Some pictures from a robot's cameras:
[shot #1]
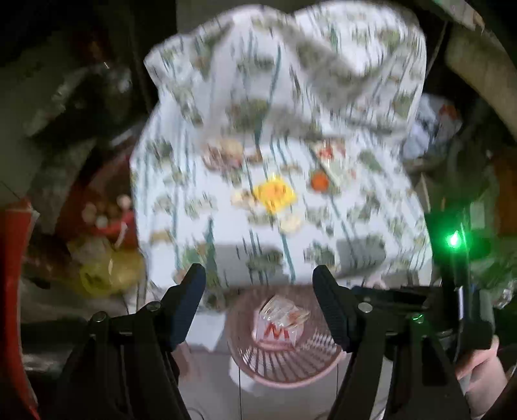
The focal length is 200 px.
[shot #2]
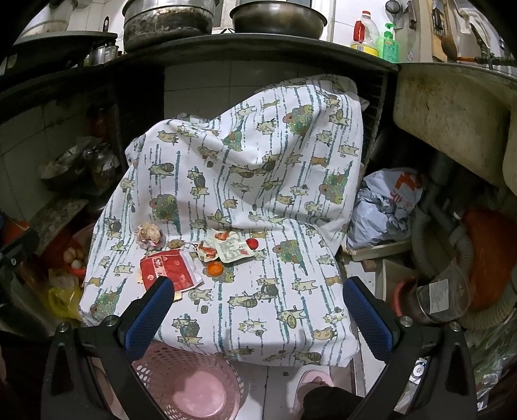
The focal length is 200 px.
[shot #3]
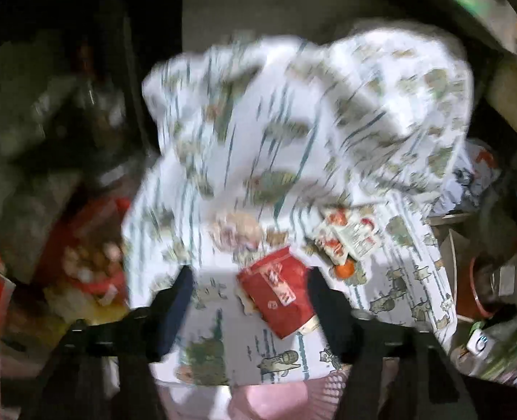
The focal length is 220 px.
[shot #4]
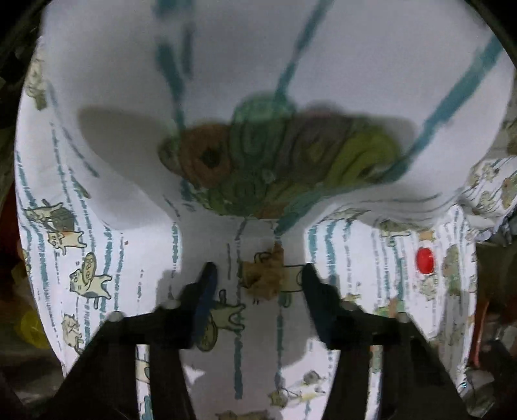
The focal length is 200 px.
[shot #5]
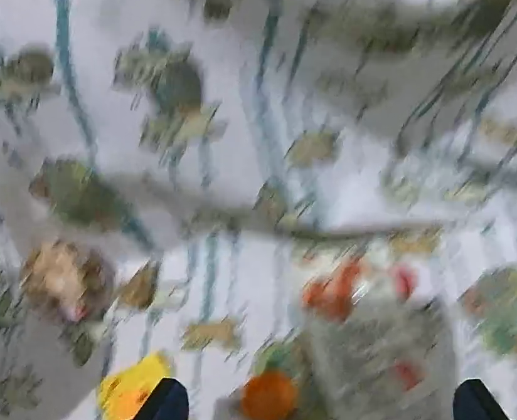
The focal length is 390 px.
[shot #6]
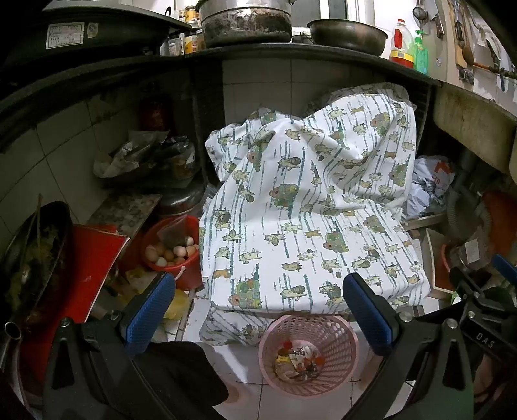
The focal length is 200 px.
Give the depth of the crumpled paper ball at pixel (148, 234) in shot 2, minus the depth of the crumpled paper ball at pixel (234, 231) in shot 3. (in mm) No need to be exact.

104mm

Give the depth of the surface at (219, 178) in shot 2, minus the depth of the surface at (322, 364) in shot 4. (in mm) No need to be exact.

320mm

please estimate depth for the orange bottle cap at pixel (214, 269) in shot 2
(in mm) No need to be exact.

387mm

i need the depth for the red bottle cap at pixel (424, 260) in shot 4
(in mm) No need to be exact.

159mm

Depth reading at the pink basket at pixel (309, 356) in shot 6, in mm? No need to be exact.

505mm

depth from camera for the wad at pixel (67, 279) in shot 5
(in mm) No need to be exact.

241mm

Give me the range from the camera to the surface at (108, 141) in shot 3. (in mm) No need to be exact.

350mm

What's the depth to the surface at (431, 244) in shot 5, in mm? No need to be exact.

263mm

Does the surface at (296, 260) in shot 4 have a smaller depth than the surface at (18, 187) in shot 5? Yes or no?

yes

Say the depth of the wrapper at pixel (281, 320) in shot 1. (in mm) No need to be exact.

513mm

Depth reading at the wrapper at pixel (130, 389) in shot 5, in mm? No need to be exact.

230mm

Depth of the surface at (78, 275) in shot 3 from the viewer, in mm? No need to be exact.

339mm

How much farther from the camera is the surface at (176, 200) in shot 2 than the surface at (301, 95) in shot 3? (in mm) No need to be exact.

186mm

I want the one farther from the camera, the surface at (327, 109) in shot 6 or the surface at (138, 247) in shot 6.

the surface at (138, 247) in shot 6

